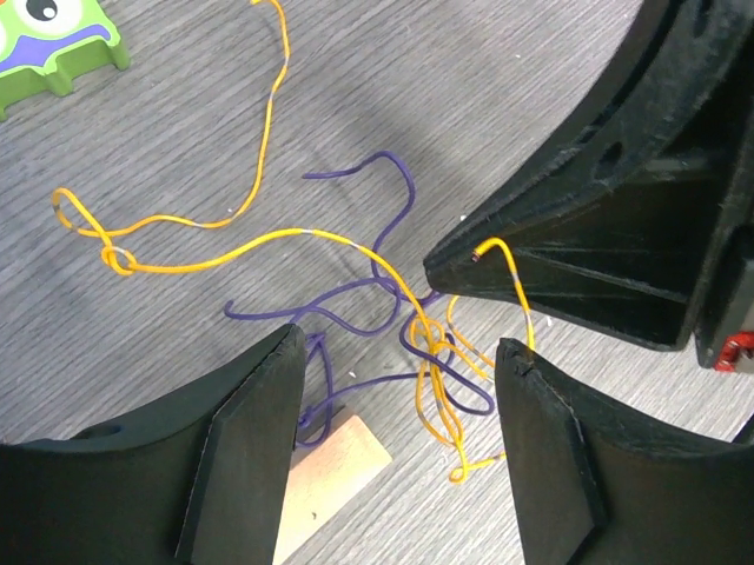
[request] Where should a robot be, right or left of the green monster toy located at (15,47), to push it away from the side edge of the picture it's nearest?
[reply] left
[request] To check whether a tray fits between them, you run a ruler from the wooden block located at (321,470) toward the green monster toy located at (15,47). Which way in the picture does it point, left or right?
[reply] left
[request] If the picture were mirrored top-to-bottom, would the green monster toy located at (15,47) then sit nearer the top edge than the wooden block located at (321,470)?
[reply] no
